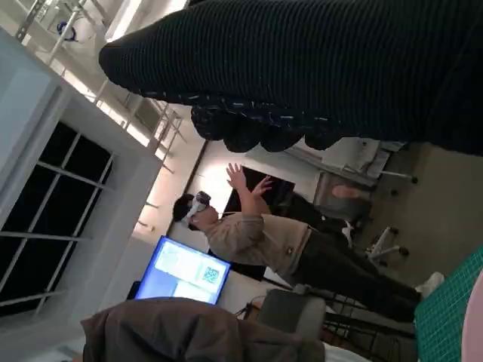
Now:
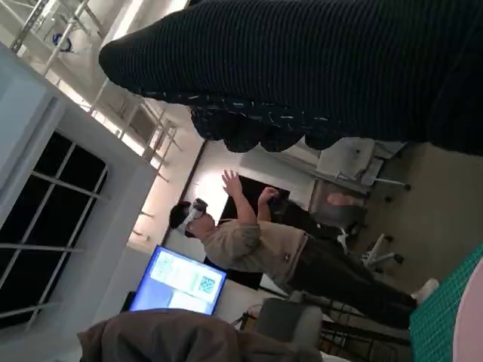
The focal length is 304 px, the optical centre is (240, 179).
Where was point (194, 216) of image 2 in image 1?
[197, 208]
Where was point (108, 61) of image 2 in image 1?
on the gripper
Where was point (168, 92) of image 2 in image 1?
on the gripper
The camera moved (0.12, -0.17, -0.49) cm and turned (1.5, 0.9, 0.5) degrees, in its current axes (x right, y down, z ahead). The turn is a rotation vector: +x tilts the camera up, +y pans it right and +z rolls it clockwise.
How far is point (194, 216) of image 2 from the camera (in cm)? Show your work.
In image 1: (197, 208)
Lens distortion: small
Without the rotation = (197, 208) rotated by (-1.5, -0.9, -0.5) degrees = (192, 217)
Parallax in x = 192 - 194 = -2 px, too small to triangulate
Estimated depth ≈ 150.5 cm
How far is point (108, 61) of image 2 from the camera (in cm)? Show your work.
In image 1: it moves with the camera, so can't triangulate
Estimated depth ≈ 9.2 cm
